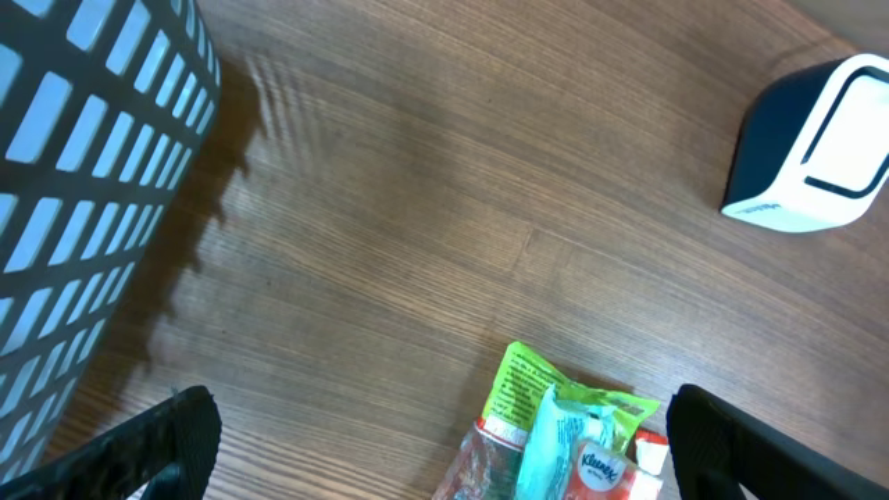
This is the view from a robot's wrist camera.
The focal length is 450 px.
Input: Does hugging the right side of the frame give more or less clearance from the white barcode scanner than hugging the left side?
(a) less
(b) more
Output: a
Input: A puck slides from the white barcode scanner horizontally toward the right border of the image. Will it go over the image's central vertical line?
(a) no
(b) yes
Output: a
